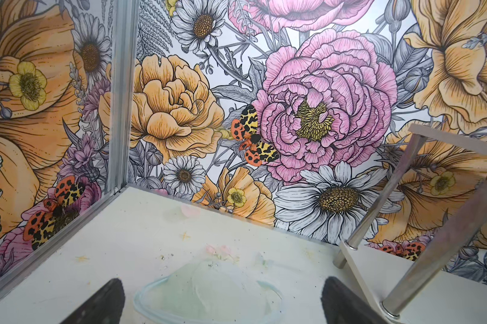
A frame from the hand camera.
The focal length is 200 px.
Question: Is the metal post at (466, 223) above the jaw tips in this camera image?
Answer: Yes.

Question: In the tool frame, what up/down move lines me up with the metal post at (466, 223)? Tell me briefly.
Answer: Go 92 mm down.

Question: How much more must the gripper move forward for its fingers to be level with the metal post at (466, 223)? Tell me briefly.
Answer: 158 mm forward.

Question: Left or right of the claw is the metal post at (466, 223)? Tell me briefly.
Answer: Right!

